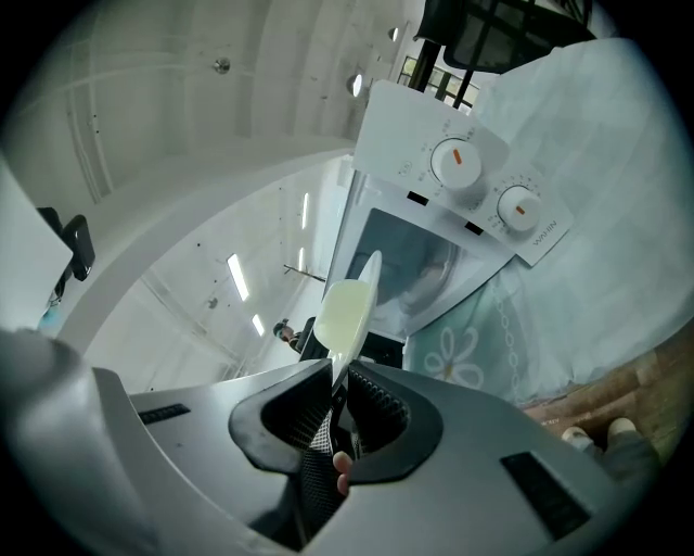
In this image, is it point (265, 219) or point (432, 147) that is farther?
point (265, 219)

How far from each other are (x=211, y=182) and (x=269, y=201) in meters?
2.98

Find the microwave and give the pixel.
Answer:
(434, 234)

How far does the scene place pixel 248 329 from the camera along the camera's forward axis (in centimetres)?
449.9

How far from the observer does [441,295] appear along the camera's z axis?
0.908ft

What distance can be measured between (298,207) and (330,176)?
1.34 m

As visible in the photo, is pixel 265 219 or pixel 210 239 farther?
pixel 265 219

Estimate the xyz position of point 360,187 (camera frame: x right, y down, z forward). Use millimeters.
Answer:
(17, -109, 176)

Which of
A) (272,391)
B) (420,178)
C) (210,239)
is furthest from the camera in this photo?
(210,239)

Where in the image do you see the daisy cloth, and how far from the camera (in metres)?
[466,358], 0.209 metres

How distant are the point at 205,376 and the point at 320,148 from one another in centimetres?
575.9

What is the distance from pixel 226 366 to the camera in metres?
3.77

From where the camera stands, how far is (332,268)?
0.29 meters

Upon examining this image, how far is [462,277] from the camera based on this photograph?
0.775 ft

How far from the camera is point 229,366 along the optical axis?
3895mm

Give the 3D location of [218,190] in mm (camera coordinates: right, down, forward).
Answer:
(-1035, -729, 1036)

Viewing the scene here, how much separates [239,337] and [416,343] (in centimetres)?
521.3

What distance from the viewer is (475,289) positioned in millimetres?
240

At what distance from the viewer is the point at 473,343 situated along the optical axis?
20.8cm
